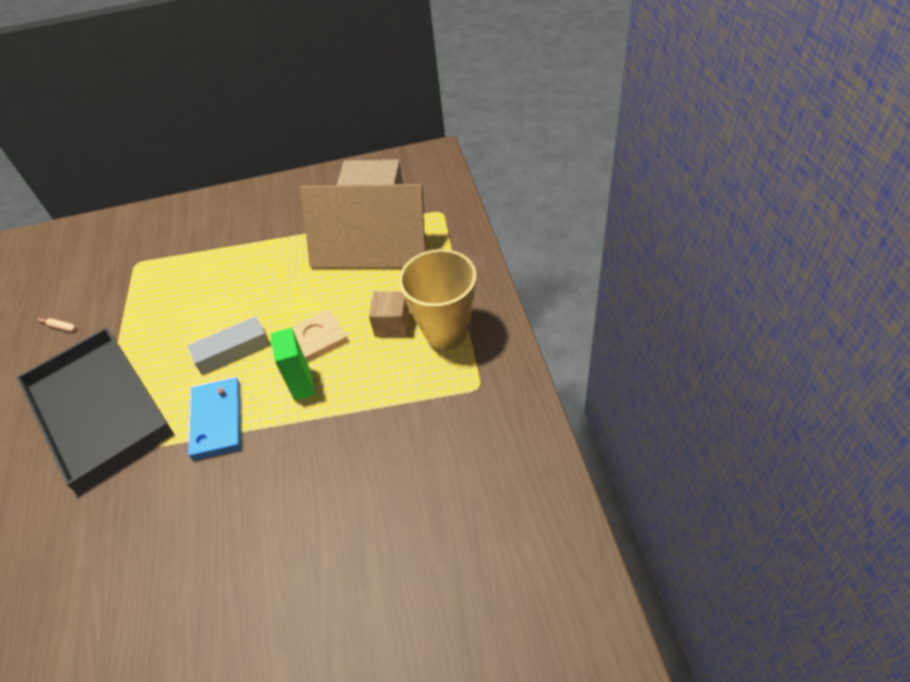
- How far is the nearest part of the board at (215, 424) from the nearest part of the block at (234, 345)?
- 1 inch
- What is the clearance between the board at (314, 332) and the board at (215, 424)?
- 2 inches
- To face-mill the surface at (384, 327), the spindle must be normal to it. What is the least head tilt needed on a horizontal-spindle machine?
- 0°
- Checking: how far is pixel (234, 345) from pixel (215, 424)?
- 4 inches
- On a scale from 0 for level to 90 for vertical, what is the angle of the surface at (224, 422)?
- 0°
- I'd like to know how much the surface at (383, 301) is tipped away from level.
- 0°
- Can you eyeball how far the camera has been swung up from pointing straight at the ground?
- 39°
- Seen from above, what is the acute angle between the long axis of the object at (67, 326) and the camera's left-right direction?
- 20°
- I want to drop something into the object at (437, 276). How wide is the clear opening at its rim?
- 3 inches
